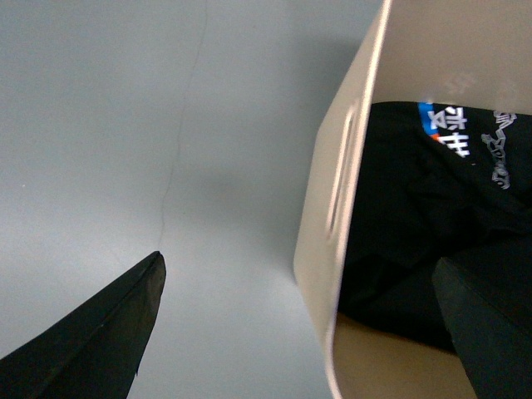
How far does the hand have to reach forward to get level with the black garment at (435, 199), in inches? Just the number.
8.4

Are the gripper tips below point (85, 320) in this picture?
no

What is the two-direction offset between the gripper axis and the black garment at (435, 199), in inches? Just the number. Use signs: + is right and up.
6.4, -3.7

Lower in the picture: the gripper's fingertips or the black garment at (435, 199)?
the gripper's fingertips

